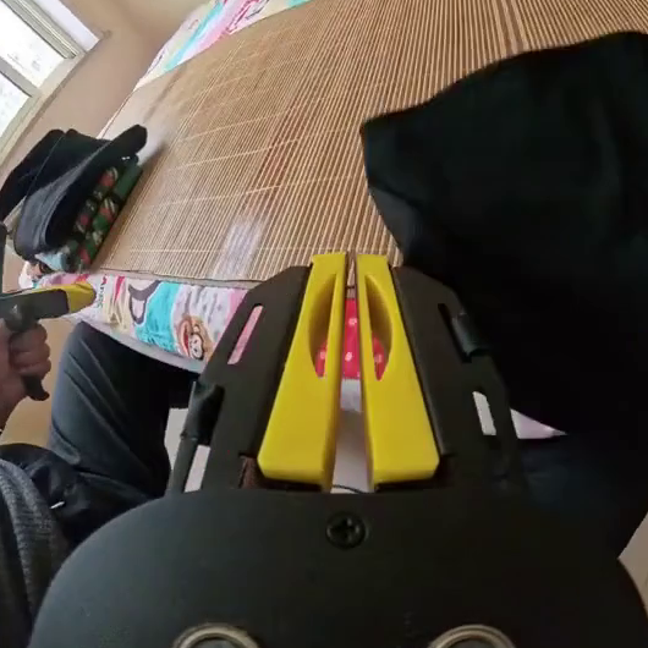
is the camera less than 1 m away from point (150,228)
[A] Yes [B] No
[A]
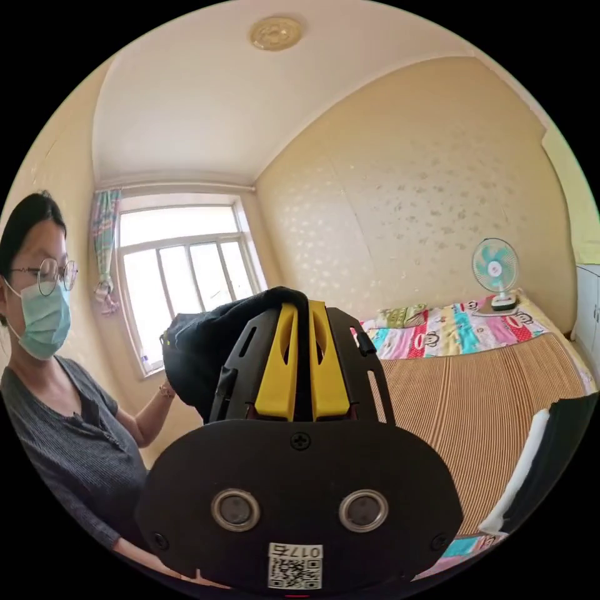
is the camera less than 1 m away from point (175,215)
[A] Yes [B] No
[B]
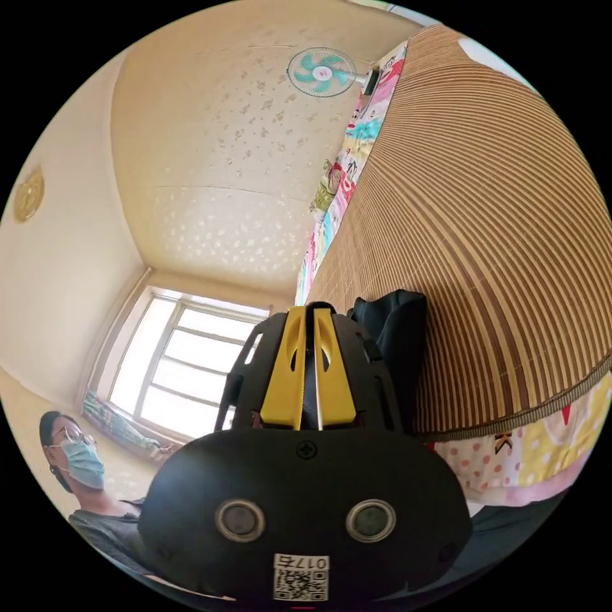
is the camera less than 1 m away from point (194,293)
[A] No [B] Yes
[A]
